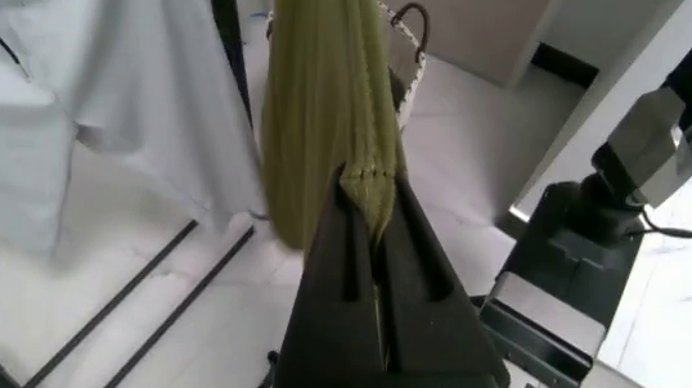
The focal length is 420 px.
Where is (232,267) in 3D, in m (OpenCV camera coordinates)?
(-0.301, 0.195, 1.097)

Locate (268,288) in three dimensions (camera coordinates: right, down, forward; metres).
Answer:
(-0.202, 0.244, 1.078)

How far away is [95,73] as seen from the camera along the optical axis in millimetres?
464

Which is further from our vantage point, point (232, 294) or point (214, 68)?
point (232, 294)

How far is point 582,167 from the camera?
98.6 cm

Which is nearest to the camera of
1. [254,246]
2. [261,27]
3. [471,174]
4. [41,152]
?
[41,152]

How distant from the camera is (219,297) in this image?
1.054 metres

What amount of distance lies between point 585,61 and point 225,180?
4.928 ft

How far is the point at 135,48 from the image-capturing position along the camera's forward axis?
17.23 inches

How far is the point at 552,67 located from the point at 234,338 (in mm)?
1531

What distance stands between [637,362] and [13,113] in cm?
139.7

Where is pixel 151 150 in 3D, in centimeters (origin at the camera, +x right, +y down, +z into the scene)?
(-28.5, -6.3, 59.7)

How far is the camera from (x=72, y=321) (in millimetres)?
991

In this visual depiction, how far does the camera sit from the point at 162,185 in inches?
25.73

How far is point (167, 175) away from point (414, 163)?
87.3 centimetres

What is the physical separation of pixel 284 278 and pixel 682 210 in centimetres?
129.0

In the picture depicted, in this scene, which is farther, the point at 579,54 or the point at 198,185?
the point at 579,54

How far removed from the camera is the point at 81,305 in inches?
39.90

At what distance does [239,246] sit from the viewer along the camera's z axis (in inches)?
44.14

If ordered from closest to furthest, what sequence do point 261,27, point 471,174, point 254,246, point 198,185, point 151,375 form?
1. point 198,185
2. point 151,375
3. point 254,246
4. point 471,174
5. point 261,27

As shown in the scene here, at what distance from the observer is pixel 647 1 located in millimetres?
1346

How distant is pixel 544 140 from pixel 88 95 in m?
1.380

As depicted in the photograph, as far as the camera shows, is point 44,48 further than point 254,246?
No
